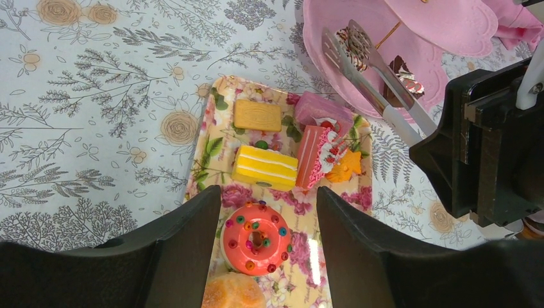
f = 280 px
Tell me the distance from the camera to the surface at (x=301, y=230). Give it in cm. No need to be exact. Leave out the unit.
30
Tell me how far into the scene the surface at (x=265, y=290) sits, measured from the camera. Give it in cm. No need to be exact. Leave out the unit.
27
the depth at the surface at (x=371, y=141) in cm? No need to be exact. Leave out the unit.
36
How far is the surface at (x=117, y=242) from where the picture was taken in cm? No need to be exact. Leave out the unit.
7
